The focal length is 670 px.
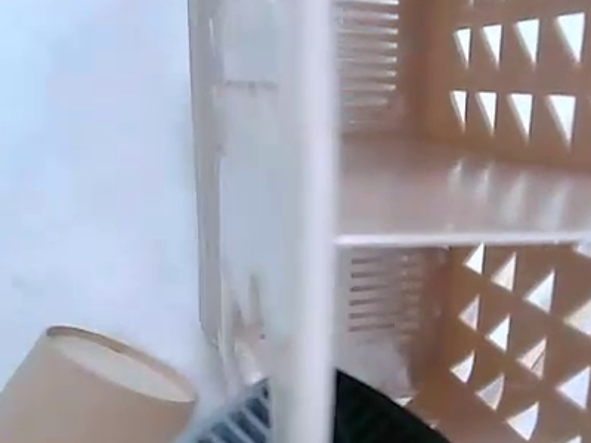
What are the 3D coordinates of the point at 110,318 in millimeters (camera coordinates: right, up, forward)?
(-69, -36, 254)

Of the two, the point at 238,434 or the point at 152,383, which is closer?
the point at 238,434

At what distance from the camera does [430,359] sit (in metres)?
0.247

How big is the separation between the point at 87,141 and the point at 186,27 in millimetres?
55

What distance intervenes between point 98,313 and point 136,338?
17mm

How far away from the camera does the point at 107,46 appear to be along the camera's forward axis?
0.257m

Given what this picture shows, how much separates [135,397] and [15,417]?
34 millimetres

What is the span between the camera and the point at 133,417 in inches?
8.07

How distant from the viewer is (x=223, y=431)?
10.5cm

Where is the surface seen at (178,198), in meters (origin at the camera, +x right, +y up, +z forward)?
(-0.043, 0.008, 0.249)

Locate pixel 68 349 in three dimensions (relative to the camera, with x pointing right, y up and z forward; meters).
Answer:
(-0.069, -0.039, 0.209)

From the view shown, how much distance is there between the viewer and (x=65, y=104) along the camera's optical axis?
0.260 meters

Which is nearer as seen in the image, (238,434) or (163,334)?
(238,434)

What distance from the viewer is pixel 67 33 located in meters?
0.260

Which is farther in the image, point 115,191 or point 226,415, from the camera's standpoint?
point 115,191

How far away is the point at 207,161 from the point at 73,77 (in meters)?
0.062

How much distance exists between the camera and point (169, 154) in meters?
0.250

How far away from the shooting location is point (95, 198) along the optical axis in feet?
0.841

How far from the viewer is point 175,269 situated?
249 millimetres

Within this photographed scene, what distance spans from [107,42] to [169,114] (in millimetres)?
35

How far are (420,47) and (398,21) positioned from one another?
0.012 meters
